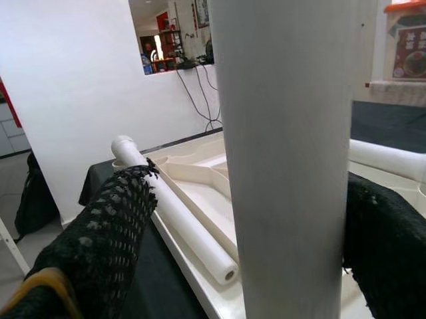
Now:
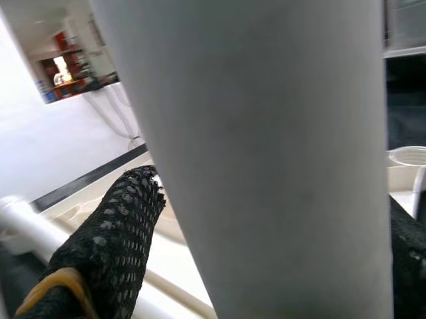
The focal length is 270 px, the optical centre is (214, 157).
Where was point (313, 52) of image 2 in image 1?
out of view
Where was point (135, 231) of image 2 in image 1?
on the gripper
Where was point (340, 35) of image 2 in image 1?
out of view
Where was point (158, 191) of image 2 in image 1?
on the gripper
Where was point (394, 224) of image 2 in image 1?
on the gripper
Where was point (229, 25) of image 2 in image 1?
out of view
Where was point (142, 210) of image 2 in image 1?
on the gripper
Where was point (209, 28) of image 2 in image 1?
out of view
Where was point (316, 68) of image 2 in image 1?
out of view
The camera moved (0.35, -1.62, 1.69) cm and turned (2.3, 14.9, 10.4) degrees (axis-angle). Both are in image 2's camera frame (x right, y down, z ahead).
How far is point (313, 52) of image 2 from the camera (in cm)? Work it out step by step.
In image 1: out of view, so can't triangulate
Depth ~ 4.0 cm
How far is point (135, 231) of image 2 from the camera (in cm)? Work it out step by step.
In image 1: it moves with the camera, so can't triangulate
Depth ~ 6.9 cm
